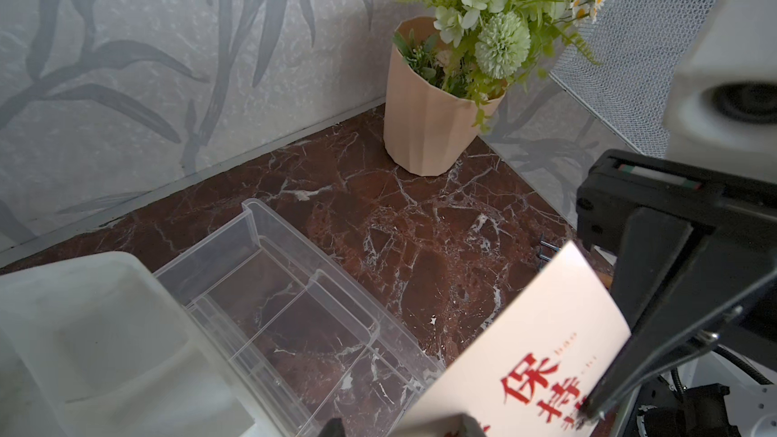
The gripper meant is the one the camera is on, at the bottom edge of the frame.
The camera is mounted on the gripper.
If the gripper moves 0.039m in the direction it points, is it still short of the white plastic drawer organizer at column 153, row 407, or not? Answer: yes
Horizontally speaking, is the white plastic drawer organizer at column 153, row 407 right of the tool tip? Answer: no
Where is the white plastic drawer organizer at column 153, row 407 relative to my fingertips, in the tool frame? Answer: left: 0.143m, down: 0.061m and forward: 0.057m
